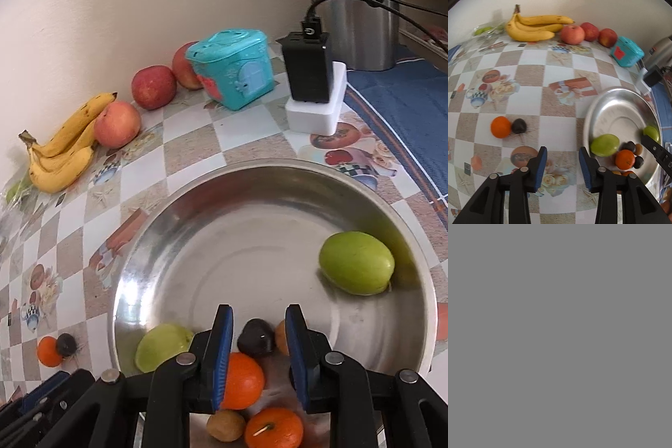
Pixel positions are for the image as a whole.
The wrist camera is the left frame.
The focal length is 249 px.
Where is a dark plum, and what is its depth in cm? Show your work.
Location: (255, 336)
Endpoints: (241, 330), (275, 347)
Size in pixels = sqrt((275 - 241)^2 + (347 - 330)^2) = 38 px
True size: about 2.4 cm
Distance = focal length * true size / size in pixels = 249 * 2.4 / 38 = 15.7 cm
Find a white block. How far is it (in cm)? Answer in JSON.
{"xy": [313, 117], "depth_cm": 20.6}
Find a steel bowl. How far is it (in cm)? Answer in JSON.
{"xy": [216, 228], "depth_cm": 20.6}
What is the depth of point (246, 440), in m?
0.12
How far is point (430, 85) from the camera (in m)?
0.22
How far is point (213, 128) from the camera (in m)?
0.26
